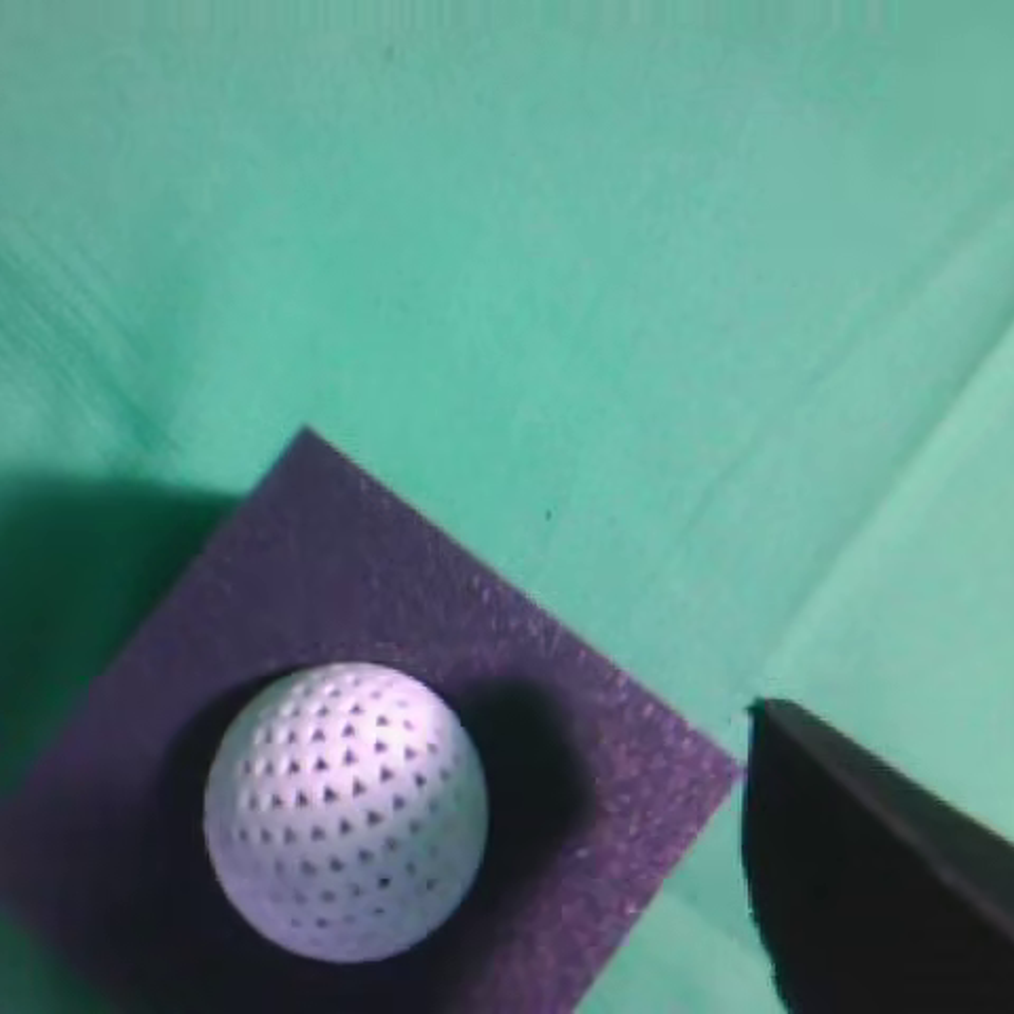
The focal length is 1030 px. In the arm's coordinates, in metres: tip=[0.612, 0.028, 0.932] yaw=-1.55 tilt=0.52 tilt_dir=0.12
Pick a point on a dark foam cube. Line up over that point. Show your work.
Dark foam cube: pixel (571, 677)
Going straight down, the gripper lands at: (362, 663)
Gap right in the image: about 0.032 m
Gap up in the image: about -0.003 m
Image right, in the arm's axes = (cos(yaw), sin(yaw)) = (cos(-1.55), sin(-1.55)) = (0.021, -1.000)
Image up, in the arm's axes = (-sin(yaw), cos(yaw)) = (1.000, 0.021)
Move = gap right * image right + gap up * image up = 0.032 * (0.021, -1.000) + (-0.003) * (1.000, 0.021) = (-0.002, -0.032) m
New position = tip + move = (0.612, 0.028) + (-0.002, -0.032) = (0.610, -0.004) m
Distance to move = sqrt((-0.002)^2 + (-0.032)^2) = 0.032 m
Already lined up (within 0.02 m)? 0.032 >= 0.02, so no
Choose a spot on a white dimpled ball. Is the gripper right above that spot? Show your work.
White dimpled ball: pixel (343, 812)
Going straight down, the gripper lands at: (362, 663)
Gap right in the image: about -0.002 m
Gap up in the image: about -0.018 m
Image right, in the arm's axes = (cos(yaw), sin(yaw)) = (cos(-1.55), sin(-1.55)) = (0.021, -1.000)
Image up, in the arm's axes = (-sin(yaw), cos(yaw)) = (1.000, 0.021)
Move = gap right * image right + gap up * image up = -0.002 * (0.021, -1.000) + (-0.018) * (1.000, 0.021) = (-0.018, 0.002) m
New position = tip + move = (0.612, 0.028) + (-0.018, 0.002) = (0.594, 0.030) m
Distance to move = sqrt((-0.018)^2 + 0.002^2) = 0.018 m
Lined up (within 0.02 m)? 0.018 < 0.02, so yes
